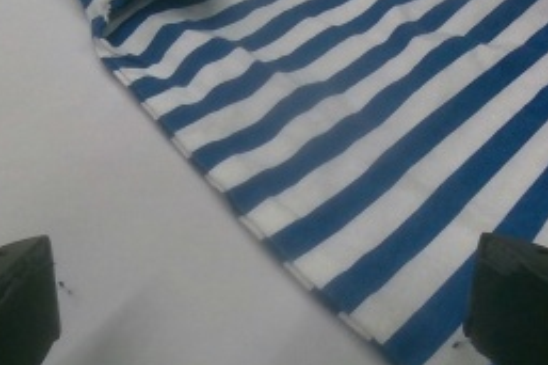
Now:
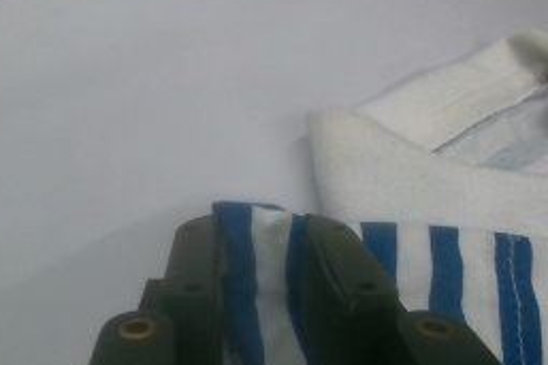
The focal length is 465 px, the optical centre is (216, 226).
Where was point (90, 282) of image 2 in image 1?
out of view
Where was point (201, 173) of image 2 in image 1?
out of view
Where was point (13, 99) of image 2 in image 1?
out of view
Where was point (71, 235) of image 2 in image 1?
out of view
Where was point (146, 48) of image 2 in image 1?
out of view
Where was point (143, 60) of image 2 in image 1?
out of view
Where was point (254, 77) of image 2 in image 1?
out of view
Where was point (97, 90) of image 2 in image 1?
out of view
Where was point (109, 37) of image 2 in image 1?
out of view
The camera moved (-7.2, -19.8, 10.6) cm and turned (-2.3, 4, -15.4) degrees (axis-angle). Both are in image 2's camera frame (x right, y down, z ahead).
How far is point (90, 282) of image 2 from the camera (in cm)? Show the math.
Same point in image 1: out of view, so can't triangulate
Depth ≈ 10.7 cm
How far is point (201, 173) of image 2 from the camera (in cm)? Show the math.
Same point in image 1: out of view, so can't triangulate
Depth ≈ 12.9 cm
